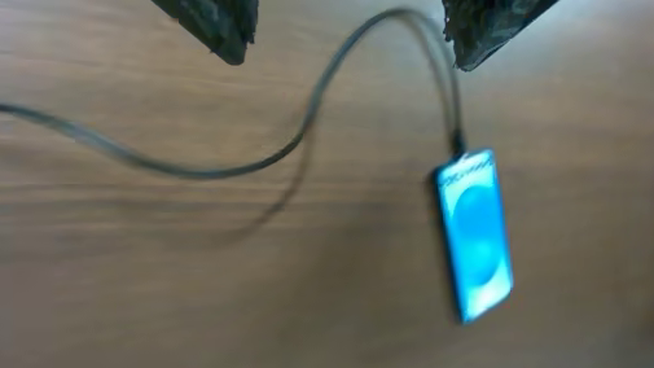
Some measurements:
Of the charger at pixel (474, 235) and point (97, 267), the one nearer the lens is point (97, 267).
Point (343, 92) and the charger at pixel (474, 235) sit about 18.7 centimeters from each other.
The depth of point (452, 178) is 37.7 centimeters.
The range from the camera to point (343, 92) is 33.1 centimeters.
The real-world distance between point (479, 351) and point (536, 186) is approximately 18.9 centimeters.
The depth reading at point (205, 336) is 29.6 centimeters.
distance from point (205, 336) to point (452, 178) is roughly 24.3 centimeters
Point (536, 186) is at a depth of 44.8 centimeters.
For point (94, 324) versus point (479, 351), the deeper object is point (479, 351).
